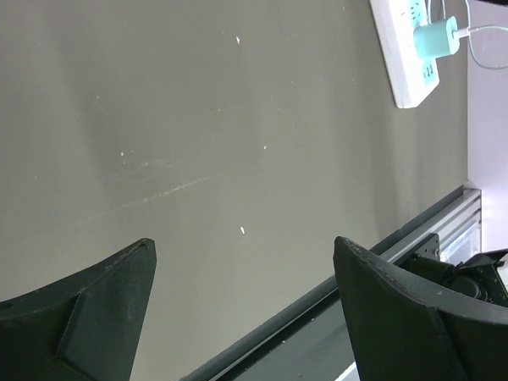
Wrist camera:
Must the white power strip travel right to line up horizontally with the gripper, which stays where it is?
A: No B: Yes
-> A
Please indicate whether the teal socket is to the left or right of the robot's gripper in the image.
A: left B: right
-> B
